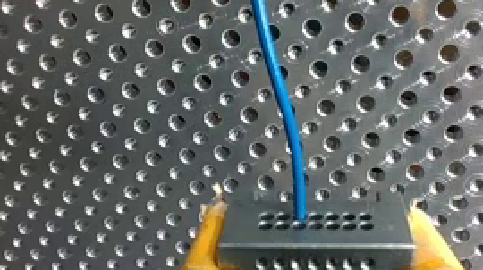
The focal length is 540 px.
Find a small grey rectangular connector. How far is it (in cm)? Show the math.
Pixel: (349, 245)
Endpoints: (220, 242), (412, 242)
Size in pixels = 412 - 220 = 192 px
Physical size ≈ 4.3 cm
Depth = focal length · physical size / size in pixels = 540 · 4.3 / 192 = 12.1 cm
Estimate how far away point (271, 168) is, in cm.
28.7
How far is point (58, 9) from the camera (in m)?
0.265
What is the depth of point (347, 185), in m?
0.284
